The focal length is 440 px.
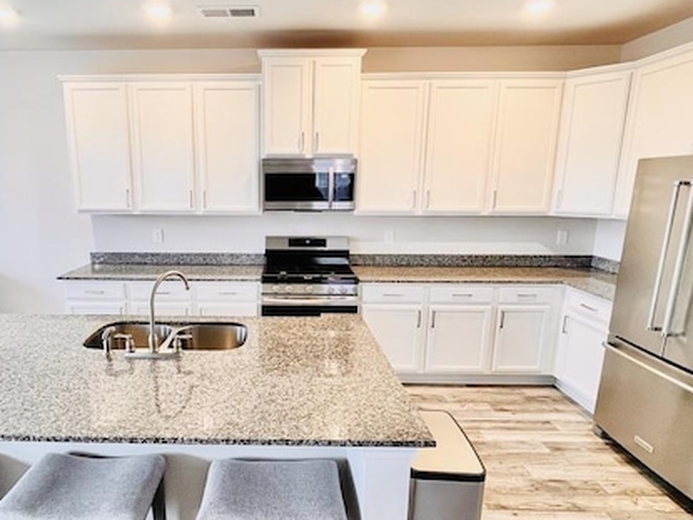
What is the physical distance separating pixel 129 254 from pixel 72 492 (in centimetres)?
290

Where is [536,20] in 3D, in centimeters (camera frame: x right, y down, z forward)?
(127, -165, 339)

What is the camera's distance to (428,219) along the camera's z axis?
4106 millimetres

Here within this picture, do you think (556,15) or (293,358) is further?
(556,15)

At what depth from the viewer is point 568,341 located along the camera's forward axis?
12.0ft

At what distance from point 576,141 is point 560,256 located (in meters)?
1.03

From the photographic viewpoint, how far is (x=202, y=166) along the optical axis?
351 centimetres

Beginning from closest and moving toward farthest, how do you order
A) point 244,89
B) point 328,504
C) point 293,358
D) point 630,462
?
1. point 328,504
2. point 293,358
3. point 630,462
4. point 244,89

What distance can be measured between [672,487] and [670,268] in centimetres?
118

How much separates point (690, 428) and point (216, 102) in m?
3.55

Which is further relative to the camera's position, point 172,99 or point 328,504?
point 172,99

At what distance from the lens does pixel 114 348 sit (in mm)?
1931

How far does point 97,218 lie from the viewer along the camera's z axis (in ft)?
12.2

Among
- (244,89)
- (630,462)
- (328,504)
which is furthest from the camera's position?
(244,89)

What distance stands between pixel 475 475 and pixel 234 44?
348cm

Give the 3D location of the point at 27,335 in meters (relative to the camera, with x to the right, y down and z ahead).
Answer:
(-1.48, 0.35, 1.84)

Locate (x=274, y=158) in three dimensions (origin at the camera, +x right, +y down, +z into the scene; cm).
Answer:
(-59, -80, 347)

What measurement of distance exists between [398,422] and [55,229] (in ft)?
12.3

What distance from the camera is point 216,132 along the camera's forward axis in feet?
11.4

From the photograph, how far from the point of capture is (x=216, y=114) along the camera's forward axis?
3.45 meters

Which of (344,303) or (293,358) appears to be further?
(344,303)

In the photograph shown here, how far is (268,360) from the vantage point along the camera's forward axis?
175 cm

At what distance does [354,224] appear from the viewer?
403cm
